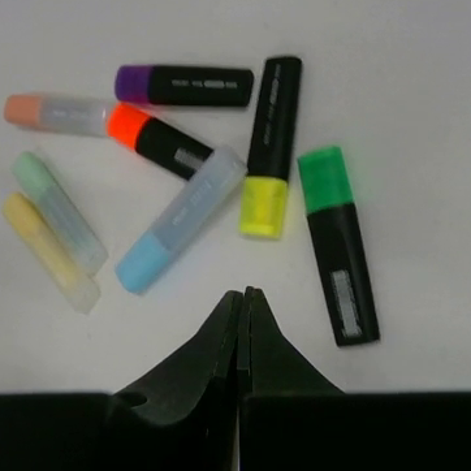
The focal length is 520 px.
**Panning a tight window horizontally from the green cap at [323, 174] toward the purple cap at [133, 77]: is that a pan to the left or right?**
left

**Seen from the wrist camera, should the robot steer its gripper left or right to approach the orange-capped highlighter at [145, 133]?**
left

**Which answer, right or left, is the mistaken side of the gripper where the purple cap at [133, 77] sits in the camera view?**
right

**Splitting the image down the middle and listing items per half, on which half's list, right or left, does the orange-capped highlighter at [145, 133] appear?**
left

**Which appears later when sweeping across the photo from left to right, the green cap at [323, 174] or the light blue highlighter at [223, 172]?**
the green cap

